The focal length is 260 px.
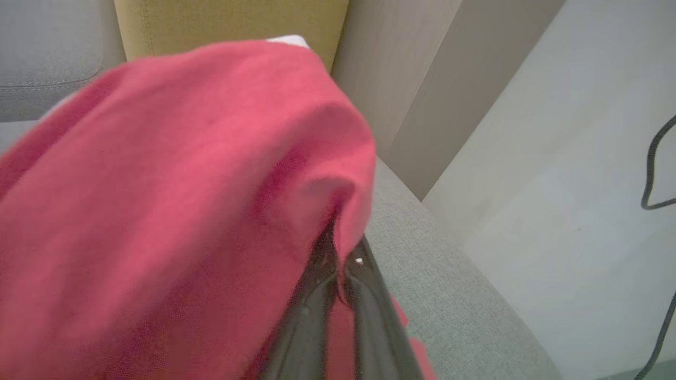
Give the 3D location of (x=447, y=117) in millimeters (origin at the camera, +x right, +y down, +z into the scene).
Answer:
(193, -166, 461)

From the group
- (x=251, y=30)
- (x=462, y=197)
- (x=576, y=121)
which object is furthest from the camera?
(x=462, y=197)

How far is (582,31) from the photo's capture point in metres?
0.39

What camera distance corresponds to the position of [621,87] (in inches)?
14.28

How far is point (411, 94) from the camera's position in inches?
14.88

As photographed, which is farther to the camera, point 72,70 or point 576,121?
point 576,121

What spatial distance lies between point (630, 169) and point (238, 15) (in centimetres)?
59.5

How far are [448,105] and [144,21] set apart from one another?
442 mm

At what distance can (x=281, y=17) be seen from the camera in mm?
355

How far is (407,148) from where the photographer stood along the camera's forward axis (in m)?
0.47

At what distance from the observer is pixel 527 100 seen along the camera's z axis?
475 millimetres

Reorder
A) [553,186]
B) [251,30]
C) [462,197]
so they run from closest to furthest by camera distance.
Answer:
[251,30] → [553,186] → [462,197]

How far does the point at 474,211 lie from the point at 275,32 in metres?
0.54

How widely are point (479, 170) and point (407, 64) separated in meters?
0.32

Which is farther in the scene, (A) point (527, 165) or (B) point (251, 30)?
(A) point (527, 165)

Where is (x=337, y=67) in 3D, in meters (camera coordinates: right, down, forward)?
(-0.003, -0.266, 0.479)

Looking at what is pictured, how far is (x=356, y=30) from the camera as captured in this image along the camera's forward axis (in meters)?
0.43

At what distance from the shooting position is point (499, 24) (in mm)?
346

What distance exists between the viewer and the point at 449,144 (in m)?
0.55

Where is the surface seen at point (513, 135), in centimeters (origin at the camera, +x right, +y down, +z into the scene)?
(34.6, -14.9, 50.9)

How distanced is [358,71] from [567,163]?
40.2 cm
